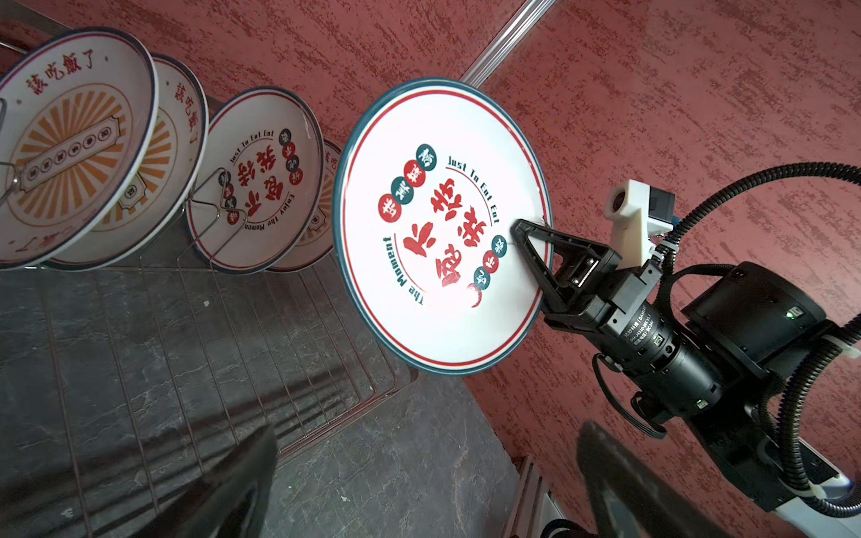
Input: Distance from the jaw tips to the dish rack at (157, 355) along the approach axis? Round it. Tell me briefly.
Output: Approximately 15 cm.
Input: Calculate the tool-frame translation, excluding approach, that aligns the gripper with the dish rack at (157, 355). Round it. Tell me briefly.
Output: It's 24 cm to the left and 10 cm down.
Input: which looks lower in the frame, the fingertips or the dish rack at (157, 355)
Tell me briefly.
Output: In the frame, the fingertips appear lower than the dish rack at (157, 355).
